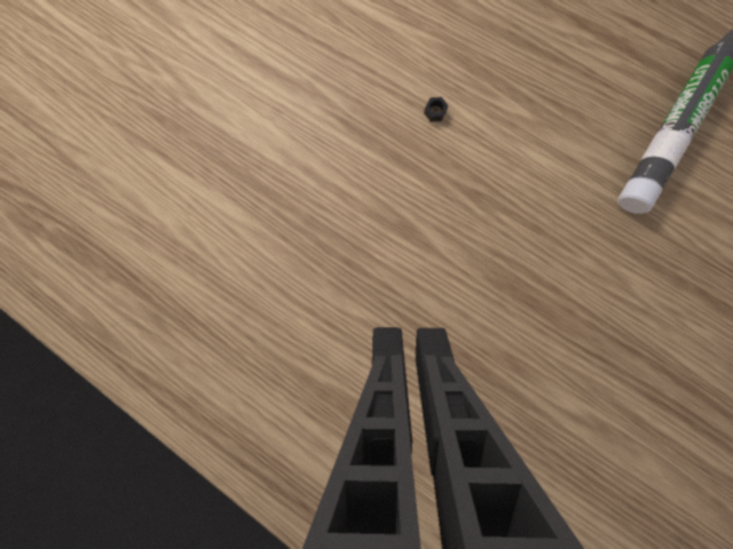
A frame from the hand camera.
Which has the lower depth value, the spot at pixel [206, 104] or the marker seen at [678, 127]? The marker seen at [678, 127].
How far away from the viewer does the nut seen at [435, 103] sit (meters)? 0.229 meters.
please estimate depth for the spot at pixel [519, 40]
I need it in meters. 0.235 meters.
What's the range from the camera to the spot at pixel [732, 141] (meters)? 0.220 meters.
Straight-line distance, the marker seen at [678, 127] to the spot at pixel [698, 225] (meters)? 0.059 meters.
how far away is the spot at pixel [92, 318] from the camera in this shot
I need it in meters. 0.225 meters.
Depth to the spot at pixel [727, 345], please. I need it in meters. 0.205 meters.
